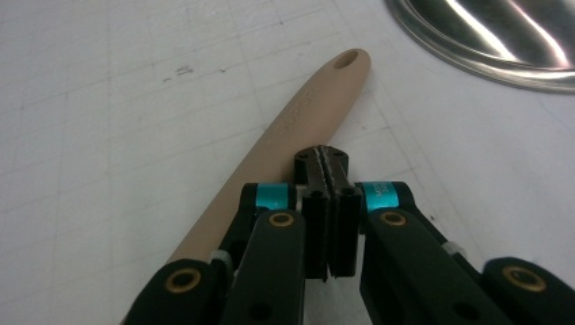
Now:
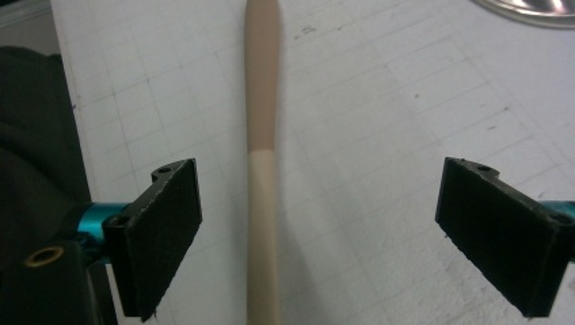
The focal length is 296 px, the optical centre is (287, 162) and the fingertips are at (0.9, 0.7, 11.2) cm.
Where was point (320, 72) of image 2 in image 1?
[176, 130]
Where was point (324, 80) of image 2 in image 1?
[177, 143]
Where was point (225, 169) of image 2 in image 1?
out of view
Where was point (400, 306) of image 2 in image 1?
out of view
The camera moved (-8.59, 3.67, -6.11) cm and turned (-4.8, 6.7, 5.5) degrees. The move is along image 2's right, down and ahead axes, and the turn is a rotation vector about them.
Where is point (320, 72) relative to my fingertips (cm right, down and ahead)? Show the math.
In image 1: (176, 130)
Lens distortion: small
Without the rotation = (176, 130) rotated by (4.8, -6.7, -5.5) degrees = (129, 116)
Shift in x = 129 - 320 = -191 px
Pixels from centre = 129 - 287 = -158 px
Depth = (focal length × move right - pixels from centre × move ahead) / shift = (296 × (-8.59) - (-158) × (-6.11)) / (-191) = (-2542.64 - 965.38) / (-191) = -3508.02 / (-191) = 18.4 cm
Right of the camera = (x - centre x) × depth / focal length = (320 - 287) × 18.4 / 296 = 2.1 cm
Down from the camera = (y - centre y) × depth / focal length = (72 - 162) × 18.4 / 296 = -5.6 cm
From the fingertips = (right, down, depth) - fingertips = (2.1, -5.6, 18.4) - (0.9, 0.7, 11.2) = (1.2, -6.3, 7.2) cm
Between the fingers? no
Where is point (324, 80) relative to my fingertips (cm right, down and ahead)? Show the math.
In image 1: (177, 143)
Lens distortion: small
Without the rotation = (177, 143) rotated by (4.8, -6.7, -5.5) degrees = (132, 129)
Shift in x = 132 - 324 = -192 px
Pixels from centre = 132 - 287 = -155 px
Depth = (focal length × move right - pixels from centre × move ahead) / shift = (296 × (-8.59) - (-155) × (-6.11)) / (-192) = (-2542.64 - 947.05) / (-192) = -3489.69 / (-192) = 18.2 cm
Right of the camera = (x - centre x) × depth / focal length = (324 - 287) × 18.2 / 296 = 2.3 cm
Down from the camera = (y - centre y) × depth / focal length = (80 - 162) × 18.2 / 296 = -5.0 cm
From the fingertips = (right, down, depth) - fingertips = (2.3, -5.0, 18.2) - (0.9, 0.7, 11.2) = (1.4, -5.7, 7.0) cm
Between the fingers? no
